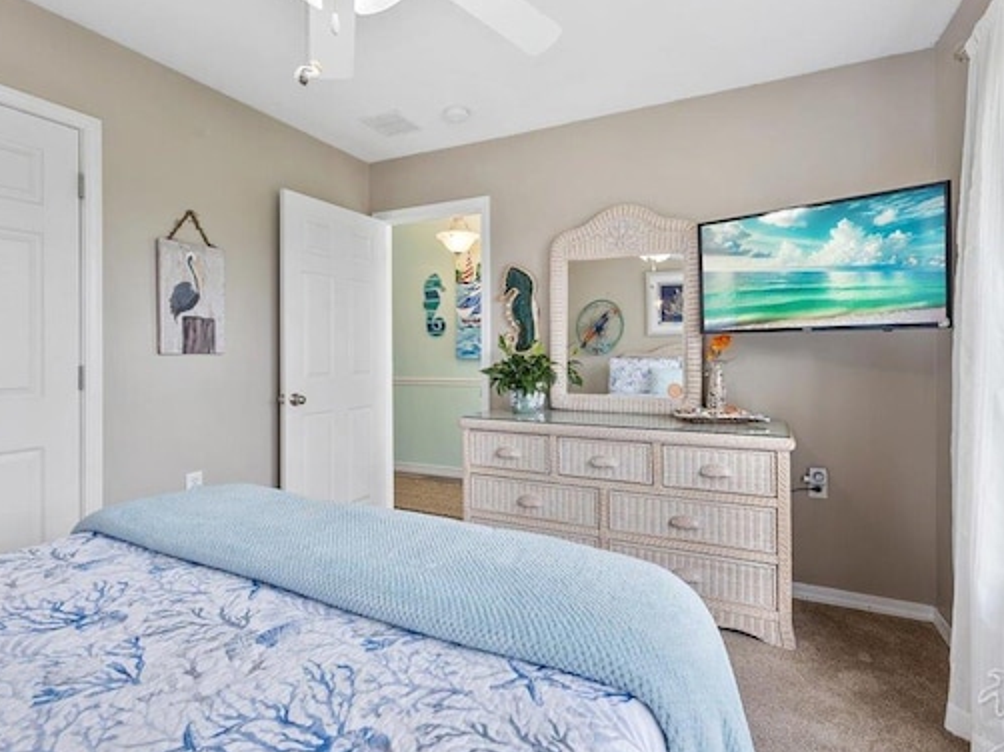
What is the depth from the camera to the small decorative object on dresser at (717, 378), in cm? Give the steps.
Opposite edges: (720, 334), (712, 411)
Physical span across the line of sight ≈ 37.7 cm
Span in pixels = √((720 - 712)² + (411 - 334)²) = 77 px
Focal length ≈ 540 px
Depth = focal length × physical span / span in pixels = 540 × 37.7 / 77 = 264.4 cm
